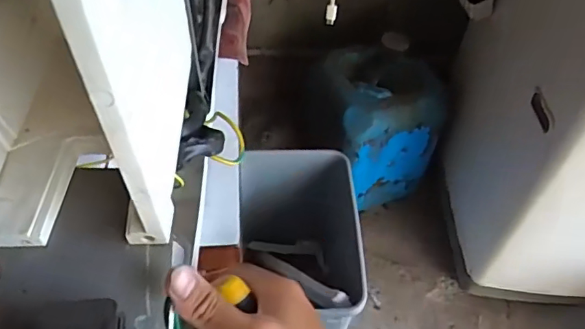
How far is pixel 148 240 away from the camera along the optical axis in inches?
12.25

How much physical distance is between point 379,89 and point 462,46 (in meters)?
0.271

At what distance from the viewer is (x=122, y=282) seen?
11.74 inches

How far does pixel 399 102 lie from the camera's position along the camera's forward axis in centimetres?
108.3

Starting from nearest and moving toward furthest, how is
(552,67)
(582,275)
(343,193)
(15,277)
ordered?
1. (15,277)
2. (552,67)
3. (343,193)
4. (582,275)

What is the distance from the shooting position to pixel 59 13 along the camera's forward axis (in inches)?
7.21

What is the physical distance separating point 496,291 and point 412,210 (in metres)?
0.289

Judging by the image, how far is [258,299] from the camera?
33.9 centimetres

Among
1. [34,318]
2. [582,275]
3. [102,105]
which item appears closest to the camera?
[102,105]

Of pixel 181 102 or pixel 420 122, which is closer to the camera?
pixel 181 102

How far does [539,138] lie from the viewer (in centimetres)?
83.4

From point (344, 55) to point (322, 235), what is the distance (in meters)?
0.420

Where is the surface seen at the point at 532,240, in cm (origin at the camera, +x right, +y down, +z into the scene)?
(45.9, 14.6, 96.3)

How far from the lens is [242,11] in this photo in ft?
2.257

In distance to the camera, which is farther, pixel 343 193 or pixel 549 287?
pixel 549 287

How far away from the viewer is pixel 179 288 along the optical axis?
0.950 feet

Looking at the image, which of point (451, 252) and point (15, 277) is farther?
point (451, 252)

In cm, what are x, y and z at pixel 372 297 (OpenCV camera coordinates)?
(19.1, 31.7, 120.0)

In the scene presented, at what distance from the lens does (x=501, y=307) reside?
1183 millimetres

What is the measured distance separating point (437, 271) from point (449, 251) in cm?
5.8

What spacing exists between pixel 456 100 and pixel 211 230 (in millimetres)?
922

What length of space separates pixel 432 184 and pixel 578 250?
0.390 m

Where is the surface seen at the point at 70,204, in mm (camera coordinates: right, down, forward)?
(-148, 27, 335)
